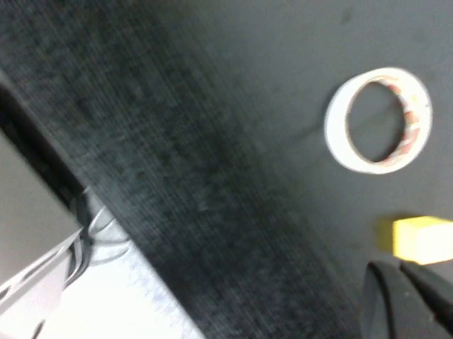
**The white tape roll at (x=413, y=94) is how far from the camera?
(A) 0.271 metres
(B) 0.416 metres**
B

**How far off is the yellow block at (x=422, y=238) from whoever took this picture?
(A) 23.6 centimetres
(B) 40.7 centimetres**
B

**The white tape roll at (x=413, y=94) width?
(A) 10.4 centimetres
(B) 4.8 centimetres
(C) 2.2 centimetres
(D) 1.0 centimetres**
A

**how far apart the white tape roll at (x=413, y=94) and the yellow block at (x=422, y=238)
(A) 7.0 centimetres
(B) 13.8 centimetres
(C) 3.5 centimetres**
B

